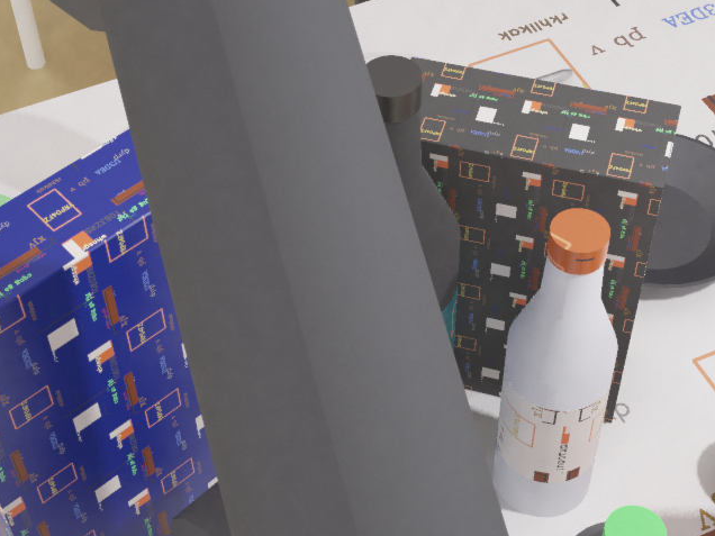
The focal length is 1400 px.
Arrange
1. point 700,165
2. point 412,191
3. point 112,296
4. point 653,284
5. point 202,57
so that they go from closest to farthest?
point 202,57
point 112,296
point 412,191
point 653,284
point 700,165

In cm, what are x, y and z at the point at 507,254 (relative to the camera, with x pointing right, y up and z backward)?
(8.7, 0.8, -81.1)

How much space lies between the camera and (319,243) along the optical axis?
345mm

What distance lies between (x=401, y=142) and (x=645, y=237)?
0.529 feet

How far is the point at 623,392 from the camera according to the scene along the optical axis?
920 millimetres

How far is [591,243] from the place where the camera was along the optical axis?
698 mm

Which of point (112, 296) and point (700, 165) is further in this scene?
point (700, 165)

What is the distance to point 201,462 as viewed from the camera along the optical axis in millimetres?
802

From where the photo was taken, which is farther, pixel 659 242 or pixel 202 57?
pixel 659 242

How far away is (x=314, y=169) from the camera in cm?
35.1

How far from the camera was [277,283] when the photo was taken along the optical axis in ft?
1.123

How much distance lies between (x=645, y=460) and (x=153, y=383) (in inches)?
13.28

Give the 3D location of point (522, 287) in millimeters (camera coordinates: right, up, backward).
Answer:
(97, -11, -828)

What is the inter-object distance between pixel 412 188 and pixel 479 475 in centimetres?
38.3

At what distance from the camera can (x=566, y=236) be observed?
0.701m

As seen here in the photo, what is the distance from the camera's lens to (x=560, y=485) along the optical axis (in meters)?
0.834

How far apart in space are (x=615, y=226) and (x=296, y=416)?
0.463 meters
